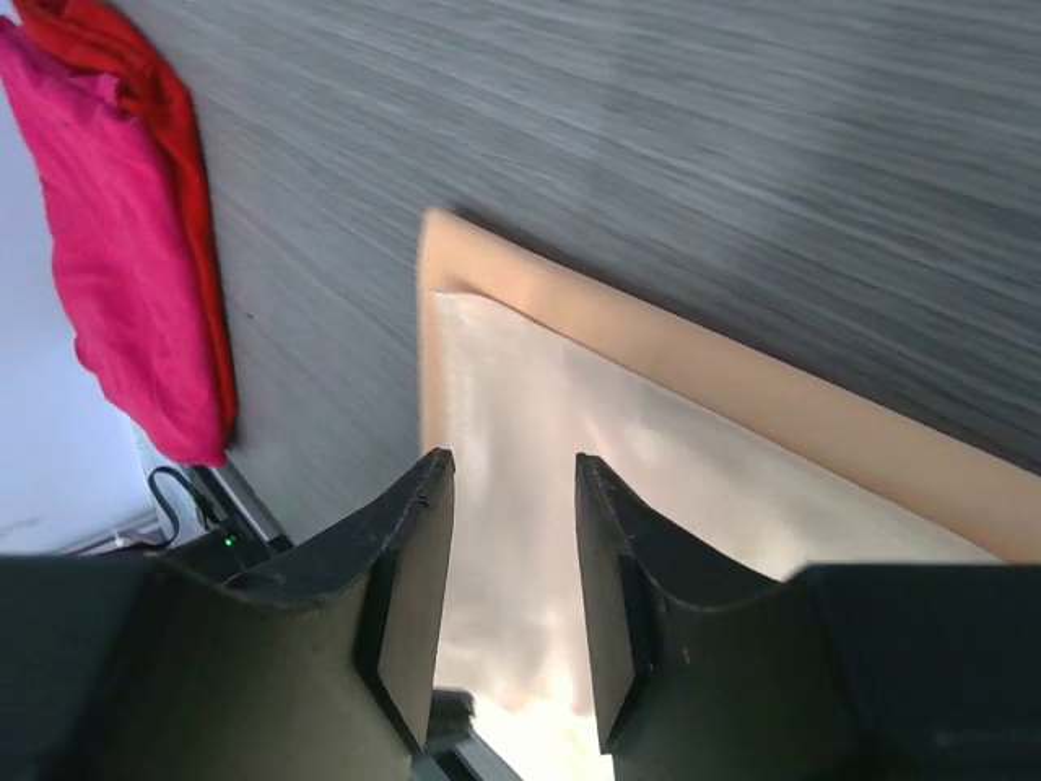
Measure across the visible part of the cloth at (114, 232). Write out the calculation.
Actual size ≈ 24.3 cm
Opposite edges: (71, 70), (174, 458)
Size in the image = √((174 − 71)² + (458 − 70)²) = 401 px
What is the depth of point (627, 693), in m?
0.077
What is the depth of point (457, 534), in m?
0.258
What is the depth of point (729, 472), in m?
0.158
